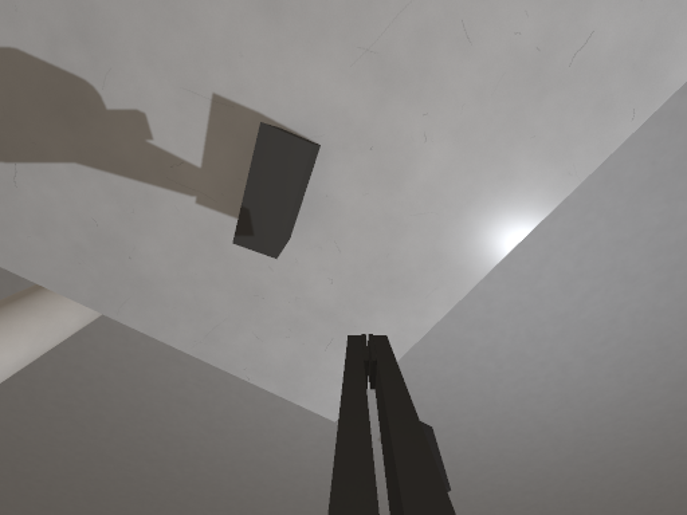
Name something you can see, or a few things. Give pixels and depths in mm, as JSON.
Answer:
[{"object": "block", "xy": [274, 189], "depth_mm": 173}]

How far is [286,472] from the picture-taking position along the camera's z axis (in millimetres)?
2026

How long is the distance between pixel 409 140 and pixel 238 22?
0.147m

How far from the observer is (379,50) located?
18.0cm

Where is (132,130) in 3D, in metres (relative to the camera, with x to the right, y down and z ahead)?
(-0.171, -0.103, 0.204)

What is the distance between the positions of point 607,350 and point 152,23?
222.8 cm

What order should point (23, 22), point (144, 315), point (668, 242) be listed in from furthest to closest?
point (668, 242) → point (144, 315) → point (23, 22)

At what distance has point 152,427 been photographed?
72.05 inches

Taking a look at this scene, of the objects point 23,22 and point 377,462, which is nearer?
point 23,22

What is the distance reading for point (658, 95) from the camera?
18.8 centimetres

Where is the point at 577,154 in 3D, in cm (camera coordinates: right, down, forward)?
(19.0, -8.3, 20.5)

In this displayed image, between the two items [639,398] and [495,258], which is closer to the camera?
[495,258]

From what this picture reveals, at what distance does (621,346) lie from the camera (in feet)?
4.776

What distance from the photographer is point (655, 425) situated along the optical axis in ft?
5.638

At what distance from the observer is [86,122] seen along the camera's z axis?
202mm

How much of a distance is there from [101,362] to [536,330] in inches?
103.48

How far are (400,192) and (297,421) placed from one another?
200.9 centimetres

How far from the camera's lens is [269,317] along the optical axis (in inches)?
10.81
